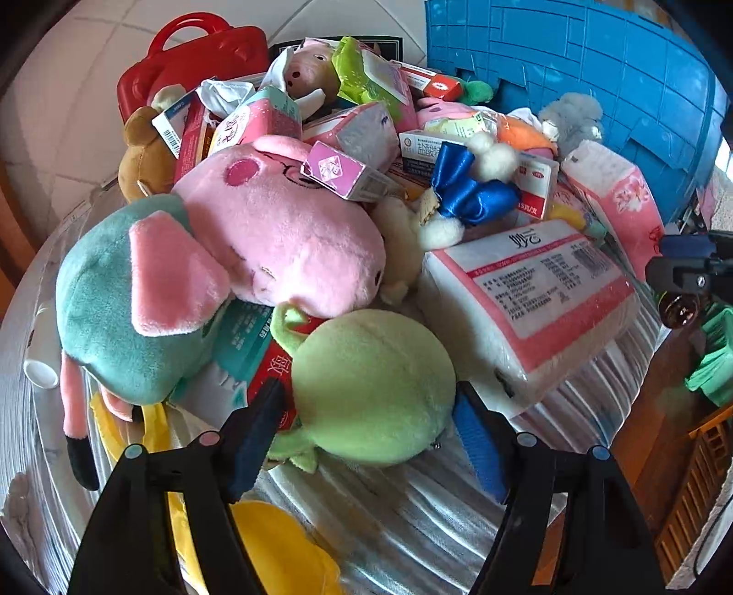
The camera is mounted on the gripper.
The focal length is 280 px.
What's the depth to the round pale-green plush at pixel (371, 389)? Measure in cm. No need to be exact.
9 cm from the camera.

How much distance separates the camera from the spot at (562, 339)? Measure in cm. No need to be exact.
Depth: 10 cm.

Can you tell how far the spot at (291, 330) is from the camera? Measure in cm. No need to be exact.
Depth: 12 cm.

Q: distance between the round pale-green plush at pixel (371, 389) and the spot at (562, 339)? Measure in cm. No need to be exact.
Roughly 8 cm in a straight line.

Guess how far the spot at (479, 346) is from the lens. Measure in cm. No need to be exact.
Depth: 11 cm.

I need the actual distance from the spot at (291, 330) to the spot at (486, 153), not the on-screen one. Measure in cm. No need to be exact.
roughly 13 cm

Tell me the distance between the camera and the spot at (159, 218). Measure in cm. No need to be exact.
The depth is 9 cm.

